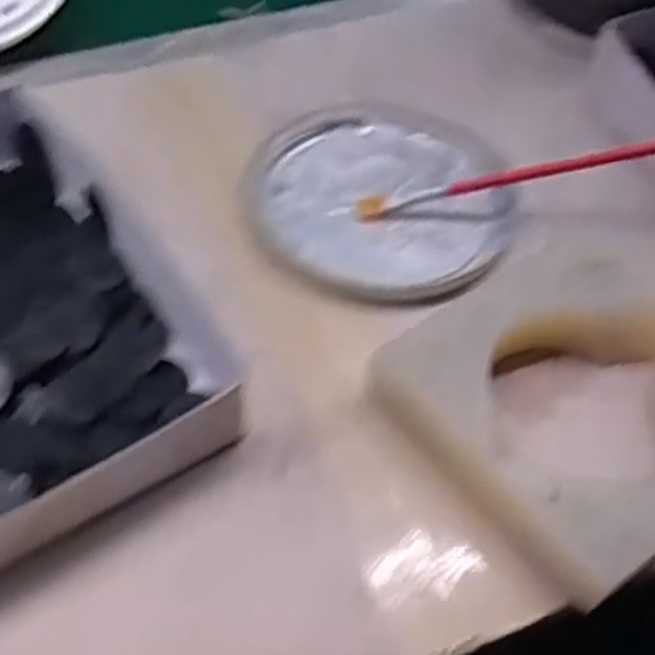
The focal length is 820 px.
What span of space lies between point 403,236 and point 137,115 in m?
0.14

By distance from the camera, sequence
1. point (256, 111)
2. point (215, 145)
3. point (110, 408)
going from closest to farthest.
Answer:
1. point (110, 408)
2. point (215, 145)
3. point (256, 111)

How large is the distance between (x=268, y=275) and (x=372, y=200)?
0.237 ft

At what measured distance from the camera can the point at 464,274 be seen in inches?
15.24

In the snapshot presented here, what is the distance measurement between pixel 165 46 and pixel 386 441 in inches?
11.15

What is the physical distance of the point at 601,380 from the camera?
356 millimetres

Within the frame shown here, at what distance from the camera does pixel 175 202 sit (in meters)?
0.38

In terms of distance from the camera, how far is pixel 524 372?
1.164 feet

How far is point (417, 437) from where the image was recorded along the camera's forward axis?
0.32 meters

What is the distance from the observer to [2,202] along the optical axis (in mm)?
392

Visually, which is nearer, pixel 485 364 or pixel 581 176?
pixel 485 364

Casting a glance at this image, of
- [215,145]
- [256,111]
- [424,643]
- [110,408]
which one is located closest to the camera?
[424,643]

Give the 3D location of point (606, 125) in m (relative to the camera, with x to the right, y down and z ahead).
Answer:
(0.145, -0.104, 0.444)

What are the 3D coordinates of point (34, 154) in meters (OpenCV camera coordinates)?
(-0.144, -0.084, 0.405)

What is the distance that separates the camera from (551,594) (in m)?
0.29

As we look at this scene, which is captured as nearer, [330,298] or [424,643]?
[424,643]

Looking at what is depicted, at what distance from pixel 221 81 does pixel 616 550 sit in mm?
333

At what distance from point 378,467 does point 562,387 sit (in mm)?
95

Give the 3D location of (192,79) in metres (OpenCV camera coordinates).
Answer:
(-0.075, -0.137, 0.466)

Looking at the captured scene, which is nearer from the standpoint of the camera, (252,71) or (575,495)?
(575,495)

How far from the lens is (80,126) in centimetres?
39.0

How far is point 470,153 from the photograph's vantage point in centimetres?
43.9

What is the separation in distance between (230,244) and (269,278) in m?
0.02
